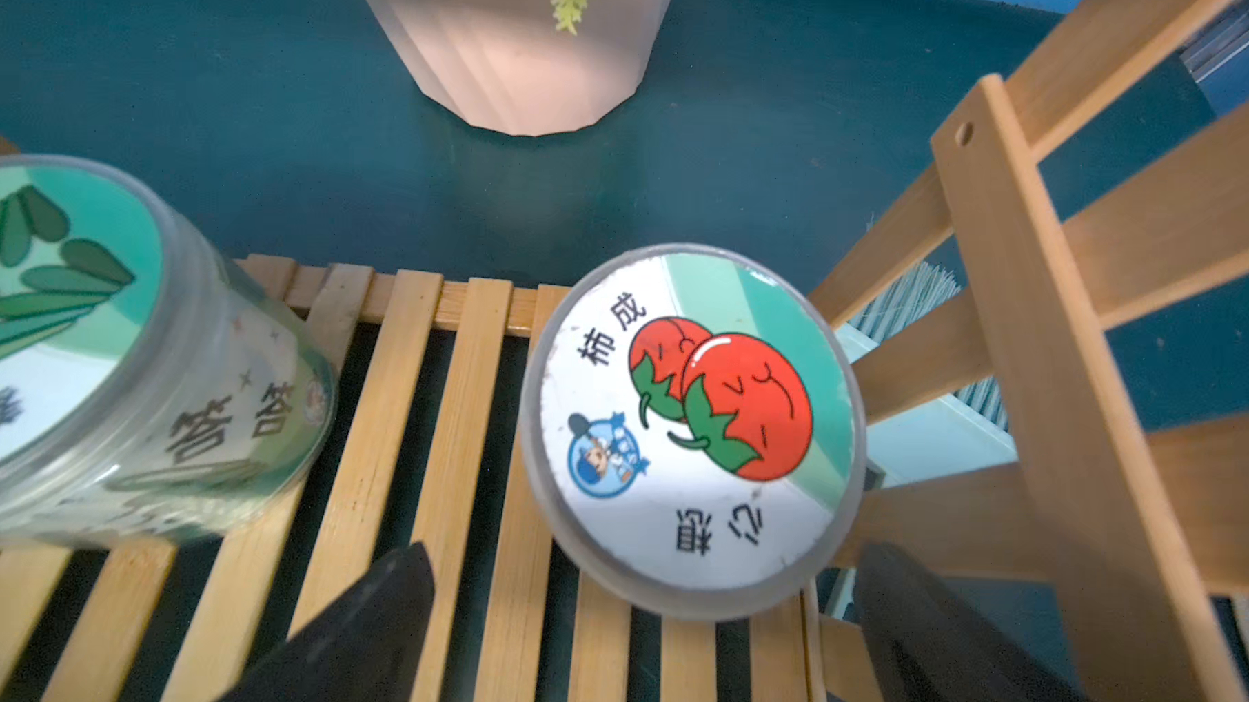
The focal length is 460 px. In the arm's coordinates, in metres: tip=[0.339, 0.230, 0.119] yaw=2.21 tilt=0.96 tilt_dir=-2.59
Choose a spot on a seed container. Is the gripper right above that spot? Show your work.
Seed container: at (692, 428)
Going straight down, the gripper lands at: (641, 579)
Offset right in the image ~ 0.012 m
Offset up in the image ~ 0.030 m
Image right, in the arm's axes = (cos(yaw), sin(yaw)) = (cos(2.21), sin(2.21)) = (-0.597, 0.803)
Image up, in the arm's axes = (-sin(yaw), cos(yaw)) = (-0.803, -0.597)
Move = offset right * image right + offset up * image up = 0.012 * (-0.597, 0.803) + 0.030 * (-0.803, -0.597) = (-0.031, -0.008) m
New position = tip + move = (0.339, 0.230) + (-0.031, -0.008) = (0.308, 0.222) m
Distance to move = sqrt((-0.031)**2 + (-0.008)**2) = 0.032 m
Lined up (within 0.02 m)? 0.032 >= 0.02, so no
